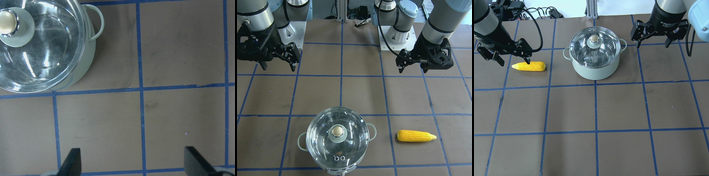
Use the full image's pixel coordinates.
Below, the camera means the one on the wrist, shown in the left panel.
1. Where does the pot @ 87,51 sit laterally compared with the fingertips, in m?
left: 0.078 m
2. how much further forward from fingertips to the pot @ 87,51
[m]
0.218 m
